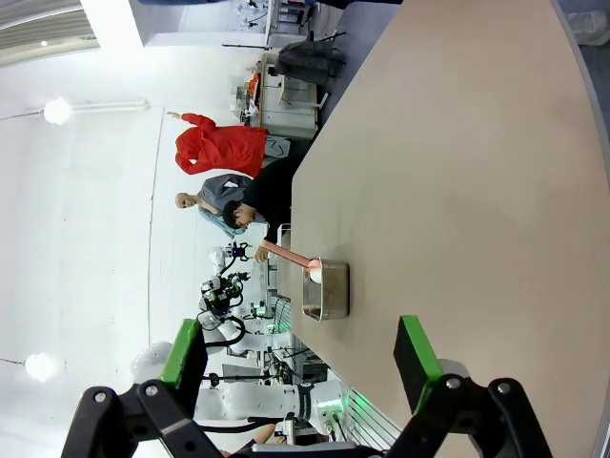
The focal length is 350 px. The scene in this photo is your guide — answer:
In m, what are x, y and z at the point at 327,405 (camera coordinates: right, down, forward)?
(0.067, 0.545, 1.013)

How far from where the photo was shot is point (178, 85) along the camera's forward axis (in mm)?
4127

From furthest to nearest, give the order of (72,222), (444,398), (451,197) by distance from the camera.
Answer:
(72,222), (451,197), (444,398)

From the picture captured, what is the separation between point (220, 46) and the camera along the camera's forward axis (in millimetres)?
3584

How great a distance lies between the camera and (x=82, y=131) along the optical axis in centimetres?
419.7

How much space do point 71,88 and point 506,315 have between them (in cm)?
529.6

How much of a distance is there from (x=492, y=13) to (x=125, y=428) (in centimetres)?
40.1

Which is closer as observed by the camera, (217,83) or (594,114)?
(594,114)

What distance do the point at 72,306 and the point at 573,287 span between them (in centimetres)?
531.3

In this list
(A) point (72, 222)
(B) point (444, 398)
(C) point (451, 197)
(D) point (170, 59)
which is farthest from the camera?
(A) point (72, 222)

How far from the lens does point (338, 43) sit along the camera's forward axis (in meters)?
3.359

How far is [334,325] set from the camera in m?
0.724

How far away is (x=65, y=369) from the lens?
3.920 m

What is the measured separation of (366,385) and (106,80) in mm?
4839

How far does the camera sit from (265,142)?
337.5 centimetres

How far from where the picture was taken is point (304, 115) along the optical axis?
4.221 m

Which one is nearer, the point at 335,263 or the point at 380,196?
the point at 380,196

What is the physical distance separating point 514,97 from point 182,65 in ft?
14.515

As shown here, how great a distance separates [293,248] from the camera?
1243 mm

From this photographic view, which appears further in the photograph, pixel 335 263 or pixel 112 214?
pixel 112 214

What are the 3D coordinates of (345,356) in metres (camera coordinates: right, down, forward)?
(0.077, 0.237, 0.647)

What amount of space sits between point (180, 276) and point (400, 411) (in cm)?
458.9

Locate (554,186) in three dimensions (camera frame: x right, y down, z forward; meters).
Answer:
(0.183, -0.036, 0.207)
